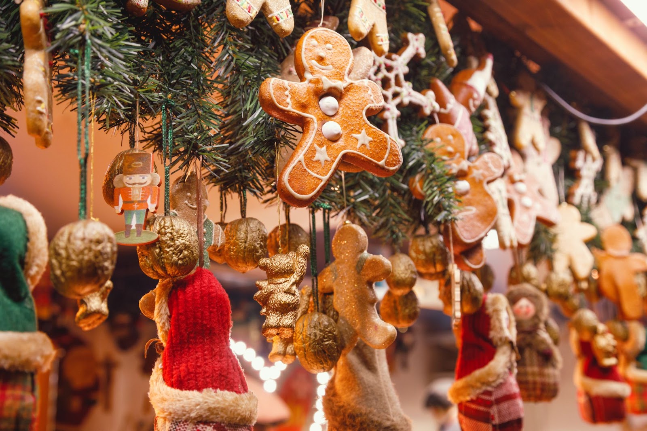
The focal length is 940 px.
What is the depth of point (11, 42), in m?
0.471
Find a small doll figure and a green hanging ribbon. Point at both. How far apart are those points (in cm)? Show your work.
Small doll figure: at (485, 359), depth ≈ 66.1 cm
Green hanging ribbon: at (83, 125), depth ≈ 43.7 cm
Gap across the image ≈ 26.7 cm
Depth gap = 66.1 - 43.7 = 22.4 cm
Distance = sqrt(gap across the image^2 + depth gap^2) = sqrt(26.7^2 + 22.4^2) = 34.9 cm
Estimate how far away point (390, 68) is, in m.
0.631
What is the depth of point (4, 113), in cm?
49.5
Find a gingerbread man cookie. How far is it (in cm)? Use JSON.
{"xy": [327, 118], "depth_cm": 51.4}
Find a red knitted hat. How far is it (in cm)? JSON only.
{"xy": [198, 356], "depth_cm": 47.7}
